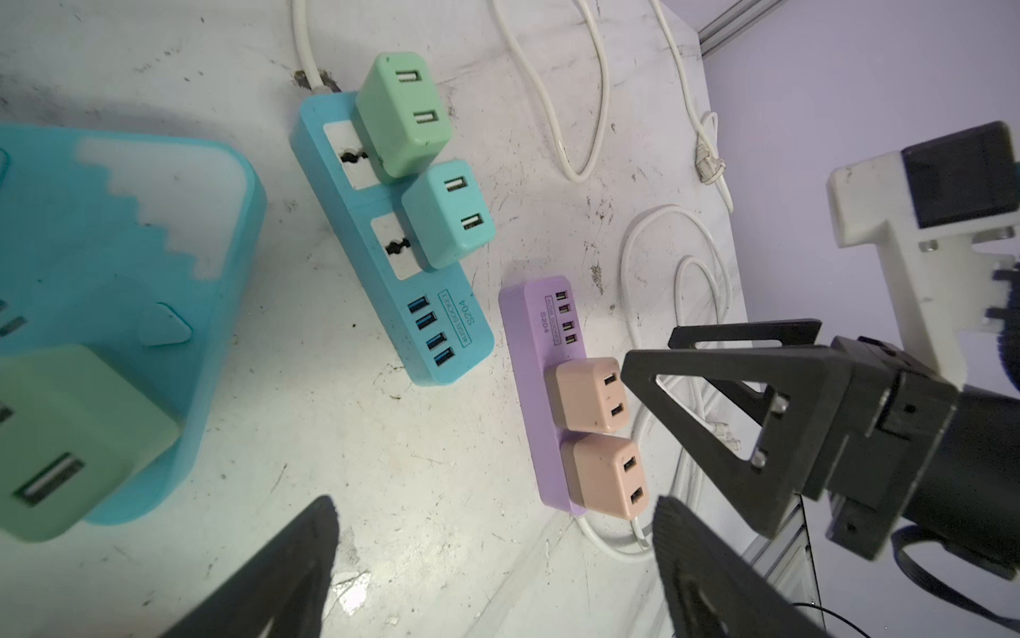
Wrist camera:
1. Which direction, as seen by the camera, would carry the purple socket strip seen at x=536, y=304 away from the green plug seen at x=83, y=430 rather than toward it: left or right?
Right.
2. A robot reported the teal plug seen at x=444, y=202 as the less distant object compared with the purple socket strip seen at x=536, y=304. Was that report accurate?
Yes.
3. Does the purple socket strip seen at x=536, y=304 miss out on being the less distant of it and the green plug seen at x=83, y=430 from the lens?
Yes.
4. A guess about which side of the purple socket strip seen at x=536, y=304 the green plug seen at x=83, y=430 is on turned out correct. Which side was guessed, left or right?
Left.
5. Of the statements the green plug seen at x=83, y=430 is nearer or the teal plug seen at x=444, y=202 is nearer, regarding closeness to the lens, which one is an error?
The teal plug is nearer.
